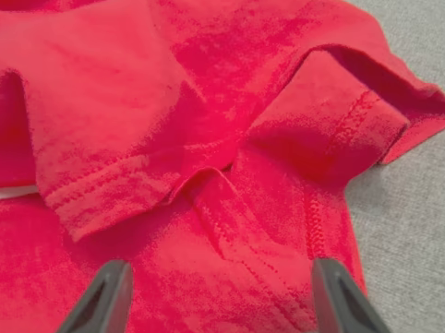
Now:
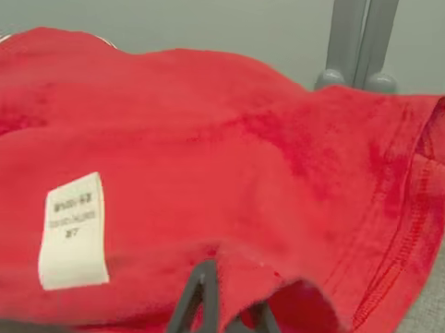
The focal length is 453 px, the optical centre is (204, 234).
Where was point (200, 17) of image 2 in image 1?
out of view
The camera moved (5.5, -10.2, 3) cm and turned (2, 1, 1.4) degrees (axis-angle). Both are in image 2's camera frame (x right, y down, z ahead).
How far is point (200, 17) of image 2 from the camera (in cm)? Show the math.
Same point in image 1: out of view, so can't triangulate
Depth ≈ 58.4 cm
